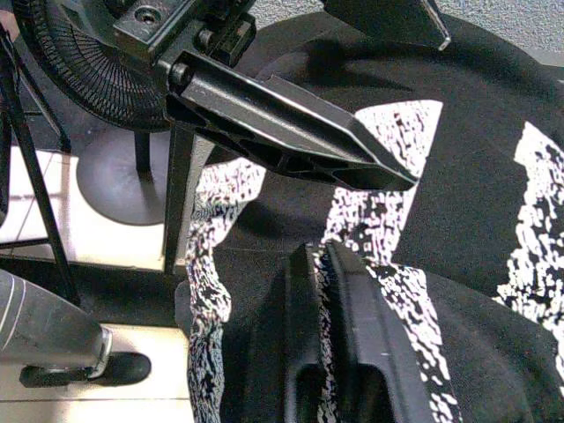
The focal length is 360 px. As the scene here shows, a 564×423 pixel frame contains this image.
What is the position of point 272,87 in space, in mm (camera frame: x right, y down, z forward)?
(-3, -33, 98)

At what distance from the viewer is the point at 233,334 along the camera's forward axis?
0.413ft

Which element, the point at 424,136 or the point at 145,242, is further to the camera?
the point at 145,242

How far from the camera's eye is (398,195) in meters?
0.134

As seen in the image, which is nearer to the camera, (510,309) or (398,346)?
(398,346)

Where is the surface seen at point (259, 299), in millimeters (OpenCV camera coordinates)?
(-8, 33, 126)

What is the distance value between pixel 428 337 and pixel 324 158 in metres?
0.058

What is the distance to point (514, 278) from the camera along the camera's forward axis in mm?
118

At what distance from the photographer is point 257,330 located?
0.251 ft

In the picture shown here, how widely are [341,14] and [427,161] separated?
0.076 meters

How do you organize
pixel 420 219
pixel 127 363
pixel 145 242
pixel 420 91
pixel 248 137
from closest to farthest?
1. pixel 248 137
2. pixel 420 219
3. pixel 420 91
4. pixel 127 363
5. pixel 145 242

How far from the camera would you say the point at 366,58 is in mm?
169

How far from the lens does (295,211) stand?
0.478 ft

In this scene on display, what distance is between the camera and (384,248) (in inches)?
5.00

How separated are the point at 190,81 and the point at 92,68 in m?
0.568

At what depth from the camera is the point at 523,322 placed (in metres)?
0.105

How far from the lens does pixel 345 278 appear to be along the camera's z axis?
8.2 cm

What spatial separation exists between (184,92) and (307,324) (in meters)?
0.071

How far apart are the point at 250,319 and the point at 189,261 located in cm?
4.6

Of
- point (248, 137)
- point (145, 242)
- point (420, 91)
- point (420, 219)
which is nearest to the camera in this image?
point (248, 137)

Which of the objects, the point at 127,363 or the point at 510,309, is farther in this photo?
the point at 127,363

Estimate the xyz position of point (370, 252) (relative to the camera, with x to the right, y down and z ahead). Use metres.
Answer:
(0.032, 0.016, 0.128)
